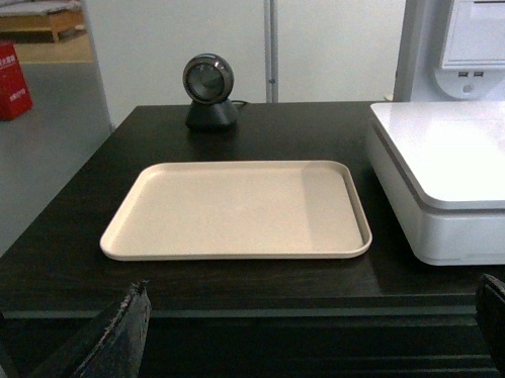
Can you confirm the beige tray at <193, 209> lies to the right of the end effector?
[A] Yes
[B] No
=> B
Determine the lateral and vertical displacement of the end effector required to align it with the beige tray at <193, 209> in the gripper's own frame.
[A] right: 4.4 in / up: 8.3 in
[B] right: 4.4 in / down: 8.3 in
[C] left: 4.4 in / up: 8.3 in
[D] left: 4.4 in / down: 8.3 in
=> D
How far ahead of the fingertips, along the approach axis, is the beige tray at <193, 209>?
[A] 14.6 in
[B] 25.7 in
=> A
